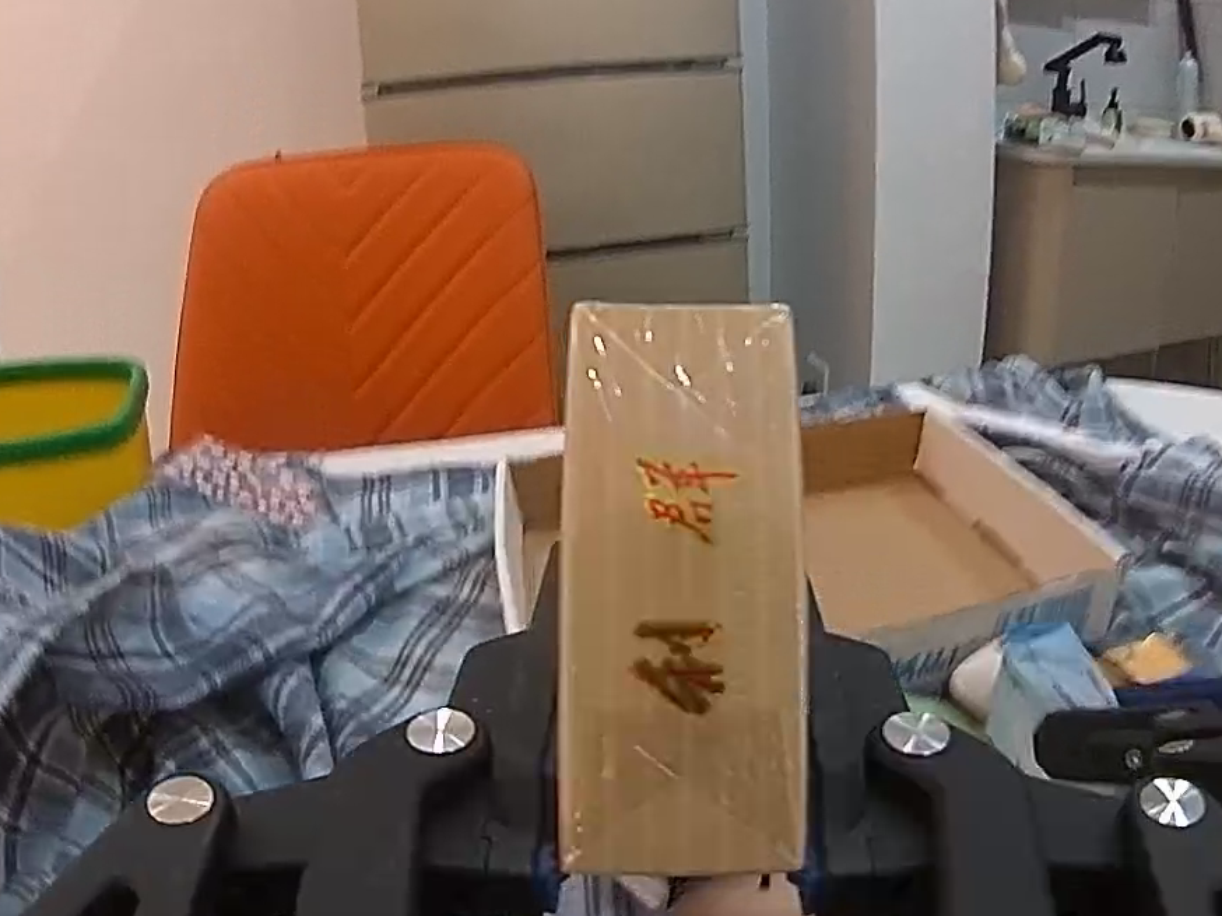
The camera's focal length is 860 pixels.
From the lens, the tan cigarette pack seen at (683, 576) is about 3 in away.
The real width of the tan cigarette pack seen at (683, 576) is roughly 1 in.
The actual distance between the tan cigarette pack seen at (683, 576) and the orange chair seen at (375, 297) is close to 27 in.
